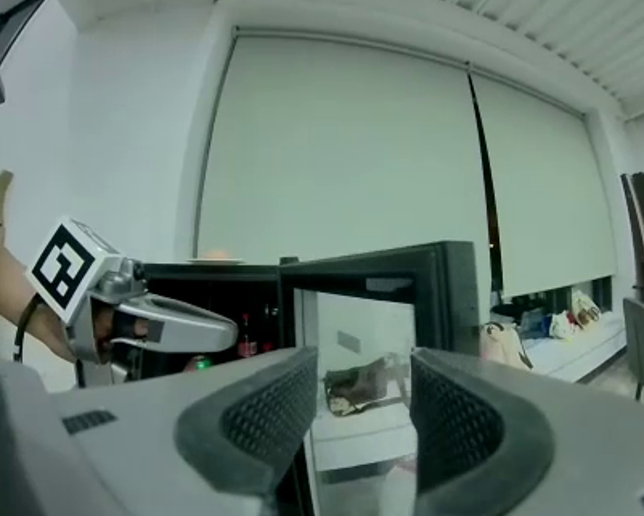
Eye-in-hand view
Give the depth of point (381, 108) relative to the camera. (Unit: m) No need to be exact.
1.3 metres.
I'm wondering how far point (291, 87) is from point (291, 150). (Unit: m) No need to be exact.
0.4 metres.
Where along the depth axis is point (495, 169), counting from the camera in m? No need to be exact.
1.3 metres.
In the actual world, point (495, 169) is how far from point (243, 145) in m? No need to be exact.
1.6 metres.
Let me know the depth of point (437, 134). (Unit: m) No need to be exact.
1.3 metres.
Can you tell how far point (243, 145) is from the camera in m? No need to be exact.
1.2 metres.
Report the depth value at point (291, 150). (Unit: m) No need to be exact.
1.2 metres.
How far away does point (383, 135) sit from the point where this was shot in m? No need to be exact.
1.3 metres.
